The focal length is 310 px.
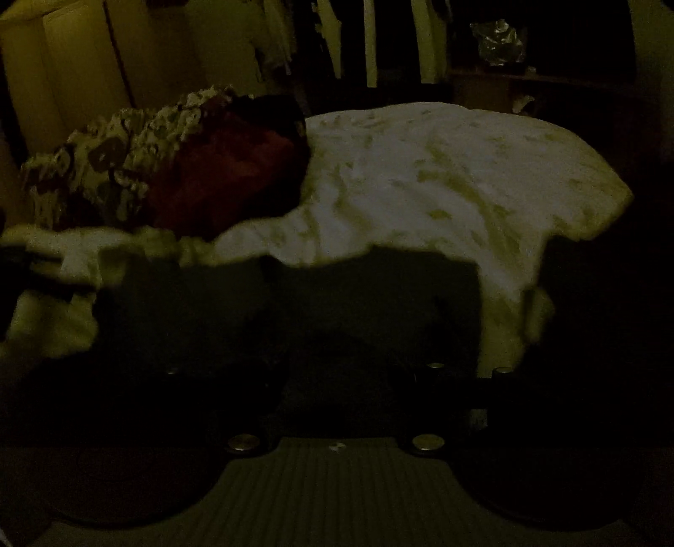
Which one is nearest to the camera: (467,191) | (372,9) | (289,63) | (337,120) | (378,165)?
(467,191)

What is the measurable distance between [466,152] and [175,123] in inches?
22.34

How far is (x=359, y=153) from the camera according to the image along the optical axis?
66.6 cm

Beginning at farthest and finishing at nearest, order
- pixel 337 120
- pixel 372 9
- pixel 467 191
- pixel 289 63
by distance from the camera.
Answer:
pixel 289 63
pixel 372 9
pixel 337 120
pixel 467 191

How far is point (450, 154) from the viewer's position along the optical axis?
0.54 metres

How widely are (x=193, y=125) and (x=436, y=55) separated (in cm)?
142.8

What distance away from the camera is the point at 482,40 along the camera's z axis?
44.95 inches

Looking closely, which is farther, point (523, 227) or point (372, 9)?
point (372, 9)

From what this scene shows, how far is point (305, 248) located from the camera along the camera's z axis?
0.43 meters

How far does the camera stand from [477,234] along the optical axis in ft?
1.18

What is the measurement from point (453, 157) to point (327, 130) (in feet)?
1.29

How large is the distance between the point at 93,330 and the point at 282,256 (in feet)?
0.95

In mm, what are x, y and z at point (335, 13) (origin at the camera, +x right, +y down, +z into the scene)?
(-13, -1439, 1293)

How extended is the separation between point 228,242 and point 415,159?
14.86 inches

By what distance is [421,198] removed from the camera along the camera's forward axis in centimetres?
46.0

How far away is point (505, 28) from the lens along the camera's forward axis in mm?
1030

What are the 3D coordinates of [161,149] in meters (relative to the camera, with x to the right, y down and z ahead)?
(-0.332, -0.235, 0.492)

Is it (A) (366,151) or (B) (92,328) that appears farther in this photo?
(A) (366,151)

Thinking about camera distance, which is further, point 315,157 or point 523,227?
point 315,157

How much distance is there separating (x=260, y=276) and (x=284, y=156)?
0.28 m

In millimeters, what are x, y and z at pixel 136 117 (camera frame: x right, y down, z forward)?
(-423, -330, 499)

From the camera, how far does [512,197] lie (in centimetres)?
39.7

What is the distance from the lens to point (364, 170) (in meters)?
0.60
